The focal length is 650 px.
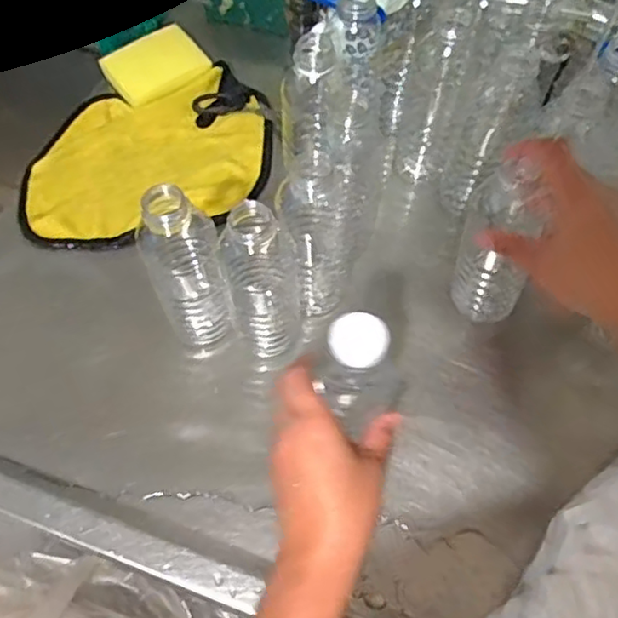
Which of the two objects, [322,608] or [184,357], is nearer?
[322,608]

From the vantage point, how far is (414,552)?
1.563 ft

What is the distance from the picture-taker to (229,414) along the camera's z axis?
538 millimetres

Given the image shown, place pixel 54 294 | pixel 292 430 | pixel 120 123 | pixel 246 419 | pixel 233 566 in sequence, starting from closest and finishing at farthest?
pixel 292 430 → pixel 233 566 → pixel 246 419 → pixel 54 294 → pixel 120 123

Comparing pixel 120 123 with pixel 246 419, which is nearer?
pixel 246 419

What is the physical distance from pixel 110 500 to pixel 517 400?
341 millimetres

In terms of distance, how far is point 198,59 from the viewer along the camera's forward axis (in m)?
0.700

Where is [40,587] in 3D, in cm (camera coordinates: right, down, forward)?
(-27.1, 28.2, 65.3)

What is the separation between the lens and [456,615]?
45.0cm

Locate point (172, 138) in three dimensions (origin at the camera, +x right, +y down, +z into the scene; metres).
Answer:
(-0.141, -0.176, 0.666)

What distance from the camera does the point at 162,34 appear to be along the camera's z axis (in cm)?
69.9

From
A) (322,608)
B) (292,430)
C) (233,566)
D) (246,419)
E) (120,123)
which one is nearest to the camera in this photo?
(322,608)

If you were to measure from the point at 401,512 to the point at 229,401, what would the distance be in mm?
165

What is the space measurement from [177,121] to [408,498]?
44.1 centimetres

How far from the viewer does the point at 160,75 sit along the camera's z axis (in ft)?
2.265

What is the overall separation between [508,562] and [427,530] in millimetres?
61

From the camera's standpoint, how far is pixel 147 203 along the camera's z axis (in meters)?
0.426

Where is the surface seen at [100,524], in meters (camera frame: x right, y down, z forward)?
(-0.155, 0.161, 0.482)

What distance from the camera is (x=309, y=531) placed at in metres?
0.381

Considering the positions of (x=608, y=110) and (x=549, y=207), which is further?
(x=608, y=110)

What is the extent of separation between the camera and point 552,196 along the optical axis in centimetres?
41.7

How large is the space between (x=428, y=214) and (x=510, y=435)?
0.750ft

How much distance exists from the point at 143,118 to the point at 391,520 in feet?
1.530
